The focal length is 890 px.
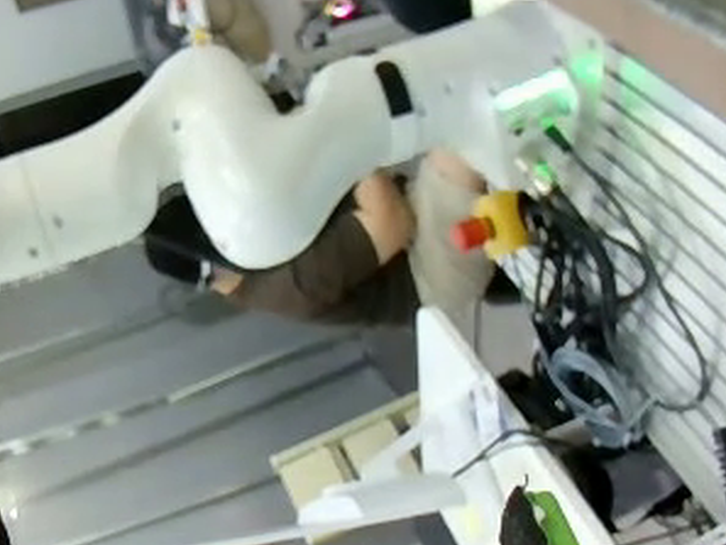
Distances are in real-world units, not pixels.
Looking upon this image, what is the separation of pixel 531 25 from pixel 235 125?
1.060ft

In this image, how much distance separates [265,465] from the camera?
11.950ft

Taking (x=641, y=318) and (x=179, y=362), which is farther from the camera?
(x=179, y=362)

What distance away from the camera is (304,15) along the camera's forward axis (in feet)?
8.399

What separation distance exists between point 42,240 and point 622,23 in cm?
51.6

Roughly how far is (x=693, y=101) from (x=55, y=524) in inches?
126.20

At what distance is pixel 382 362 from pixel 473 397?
2980 millimetres

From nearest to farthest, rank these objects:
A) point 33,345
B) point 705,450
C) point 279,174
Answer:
point 279,174 < point 705,450 < point 33,345

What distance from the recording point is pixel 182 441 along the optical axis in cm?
369.2

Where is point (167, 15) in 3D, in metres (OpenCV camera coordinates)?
(-0.539, -0.731, 2.422)

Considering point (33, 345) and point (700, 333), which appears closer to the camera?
point (700, 333)

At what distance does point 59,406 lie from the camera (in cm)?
375.2

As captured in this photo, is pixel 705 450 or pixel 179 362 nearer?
pixel 705 450

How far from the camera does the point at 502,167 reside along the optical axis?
3.036ft

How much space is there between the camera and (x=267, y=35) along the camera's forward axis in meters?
2.508

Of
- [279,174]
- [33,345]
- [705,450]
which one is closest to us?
[279,174]

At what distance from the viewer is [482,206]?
41.75 inches

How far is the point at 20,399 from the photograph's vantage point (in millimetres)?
3758

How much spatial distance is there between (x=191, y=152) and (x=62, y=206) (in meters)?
0.127

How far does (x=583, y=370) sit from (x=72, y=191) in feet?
1.914

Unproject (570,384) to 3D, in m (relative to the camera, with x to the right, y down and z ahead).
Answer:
(0.247, 0.130, 1.032)

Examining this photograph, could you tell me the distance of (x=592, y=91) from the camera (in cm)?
84.2

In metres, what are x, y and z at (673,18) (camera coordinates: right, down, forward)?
(0.145, -0.116, 0.386)
